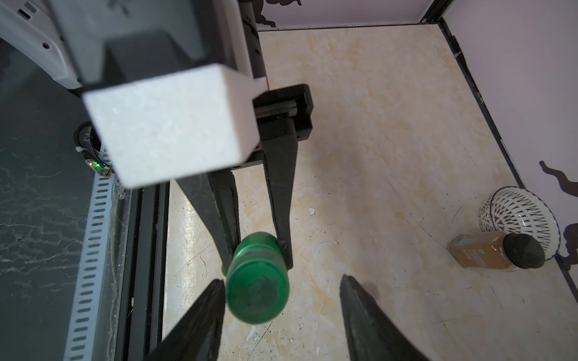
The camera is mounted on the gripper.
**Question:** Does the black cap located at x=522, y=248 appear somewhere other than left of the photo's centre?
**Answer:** yes

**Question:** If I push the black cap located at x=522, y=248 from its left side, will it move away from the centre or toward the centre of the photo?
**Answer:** away from the centre

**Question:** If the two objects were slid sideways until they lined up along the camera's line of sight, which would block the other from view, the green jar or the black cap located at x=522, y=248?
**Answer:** the green jar

